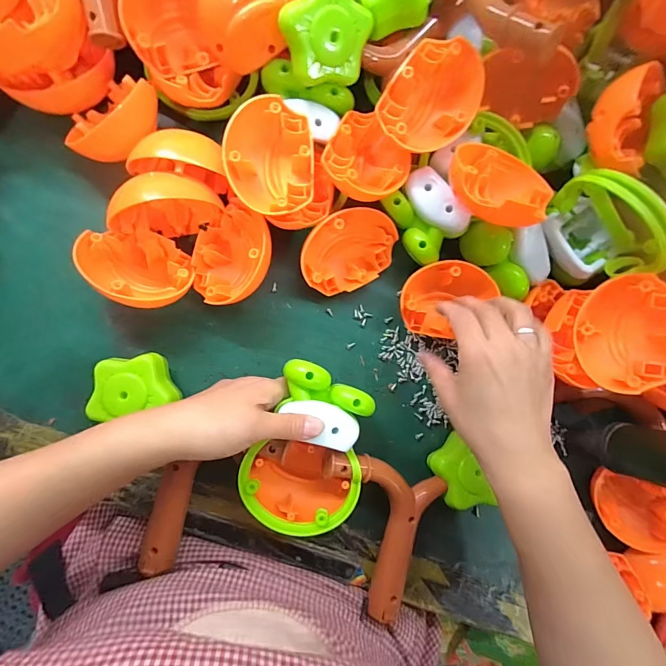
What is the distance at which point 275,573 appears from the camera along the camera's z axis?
0.319 meters

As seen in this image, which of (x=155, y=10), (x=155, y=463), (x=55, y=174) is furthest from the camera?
(x=55, y=174)

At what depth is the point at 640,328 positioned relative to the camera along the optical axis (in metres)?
0.307

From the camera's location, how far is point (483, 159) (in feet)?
1.004

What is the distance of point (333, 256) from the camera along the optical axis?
1.180ft

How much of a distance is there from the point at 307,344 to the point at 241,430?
125mm

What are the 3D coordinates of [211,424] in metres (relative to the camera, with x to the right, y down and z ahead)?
(-0.081, 0.061, 0.249)

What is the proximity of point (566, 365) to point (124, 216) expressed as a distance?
0.390m

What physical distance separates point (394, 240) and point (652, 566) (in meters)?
0.411

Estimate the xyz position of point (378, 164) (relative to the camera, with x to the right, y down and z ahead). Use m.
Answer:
(0.042, -0.155, 0.344)

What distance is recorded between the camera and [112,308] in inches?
13.27

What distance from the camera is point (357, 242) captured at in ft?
1.183

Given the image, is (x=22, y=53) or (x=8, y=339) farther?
(x=8, y=339)

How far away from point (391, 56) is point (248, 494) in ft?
1.212

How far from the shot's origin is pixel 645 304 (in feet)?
0.998

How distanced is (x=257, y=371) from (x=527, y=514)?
0.789 feet

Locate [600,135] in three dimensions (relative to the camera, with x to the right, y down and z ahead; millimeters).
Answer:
(194, -143, 270)

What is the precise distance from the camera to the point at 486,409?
256 millimetres

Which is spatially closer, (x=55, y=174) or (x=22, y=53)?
(x=22, y=53)

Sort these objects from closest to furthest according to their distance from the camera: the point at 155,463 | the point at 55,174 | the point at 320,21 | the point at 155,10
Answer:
the point at 155,463 < the point at 320,21 < the point at 155,10 < the point at 55,174

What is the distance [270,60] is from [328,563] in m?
0.441

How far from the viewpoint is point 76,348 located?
13.09 inches
